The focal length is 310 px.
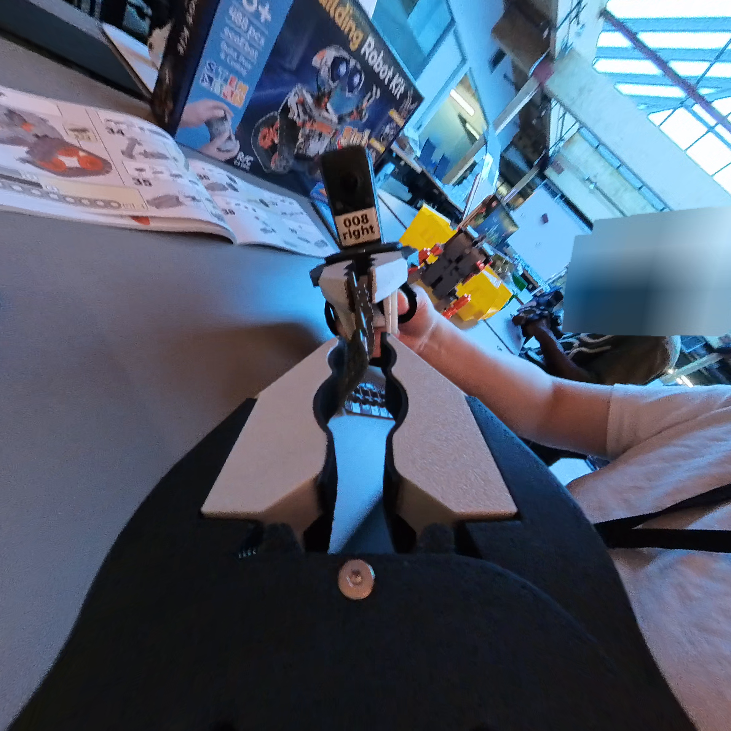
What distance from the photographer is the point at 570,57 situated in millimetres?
4745

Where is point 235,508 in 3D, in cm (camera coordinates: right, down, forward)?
(-2.8, 3.0, 6.5)

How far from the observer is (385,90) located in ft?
1.438

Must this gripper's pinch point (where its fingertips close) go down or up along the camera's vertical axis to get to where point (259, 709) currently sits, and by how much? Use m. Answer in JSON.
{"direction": "down", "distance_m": 0.057}

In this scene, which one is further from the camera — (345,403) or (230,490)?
(345,403)

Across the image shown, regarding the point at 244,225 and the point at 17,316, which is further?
the point at 244,225

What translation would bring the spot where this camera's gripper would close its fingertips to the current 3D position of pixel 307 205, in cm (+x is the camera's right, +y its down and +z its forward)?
(-9.6, -25.1, 35.5)

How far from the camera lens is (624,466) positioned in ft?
1.036

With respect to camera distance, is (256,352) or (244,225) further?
(244,225)

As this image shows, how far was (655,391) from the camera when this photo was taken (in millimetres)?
343

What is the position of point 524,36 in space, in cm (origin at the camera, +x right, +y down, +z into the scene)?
(255.5, -529.0, 492.9)

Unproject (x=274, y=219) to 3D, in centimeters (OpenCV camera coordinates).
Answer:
(-11.6, -18.5, 39.0)

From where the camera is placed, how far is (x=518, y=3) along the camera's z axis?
4.760 meters

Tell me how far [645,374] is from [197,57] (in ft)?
4.099

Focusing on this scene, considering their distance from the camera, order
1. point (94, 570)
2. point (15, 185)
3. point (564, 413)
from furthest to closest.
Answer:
point (564, 413), point (15, 185), point (94, 570)

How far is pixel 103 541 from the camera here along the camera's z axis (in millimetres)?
125

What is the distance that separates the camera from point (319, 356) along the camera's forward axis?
116 millimetres

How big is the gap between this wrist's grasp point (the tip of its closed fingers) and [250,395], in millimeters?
107

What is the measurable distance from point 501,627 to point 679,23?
7.485 m

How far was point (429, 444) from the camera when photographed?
0.259 feet

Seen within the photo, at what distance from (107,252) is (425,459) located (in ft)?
0.819

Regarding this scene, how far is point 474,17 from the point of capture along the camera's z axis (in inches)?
189.27

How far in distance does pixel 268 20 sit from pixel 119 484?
43.0cm

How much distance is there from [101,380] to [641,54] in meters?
7.621

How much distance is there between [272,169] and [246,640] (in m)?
0.526

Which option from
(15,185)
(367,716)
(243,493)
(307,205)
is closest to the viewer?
(367,716)

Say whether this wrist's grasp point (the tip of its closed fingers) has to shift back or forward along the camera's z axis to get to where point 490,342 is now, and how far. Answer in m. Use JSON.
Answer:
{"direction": "forward", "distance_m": 0.640}
